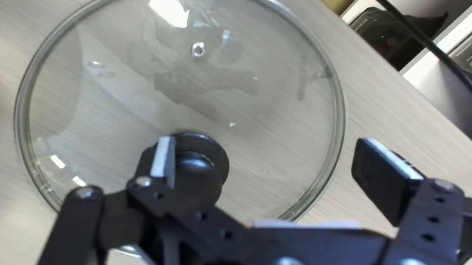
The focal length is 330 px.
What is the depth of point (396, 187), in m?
0.13
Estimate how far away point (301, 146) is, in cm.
25.6
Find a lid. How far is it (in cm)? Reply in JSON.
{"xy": [181, 55], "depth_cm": 21.8}
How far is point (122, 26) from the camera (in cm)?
20.7
